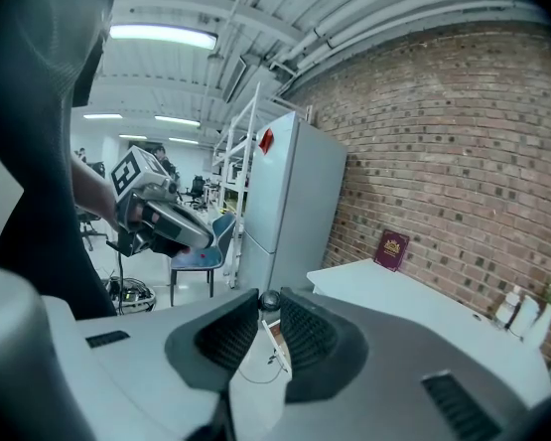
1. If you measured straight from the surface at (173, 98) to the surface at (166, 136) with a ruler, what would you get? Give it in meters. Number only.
1.55
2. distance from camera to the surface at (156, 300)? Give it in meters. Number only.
0.99
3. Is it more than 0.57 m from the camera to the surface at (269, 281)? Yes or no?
yes
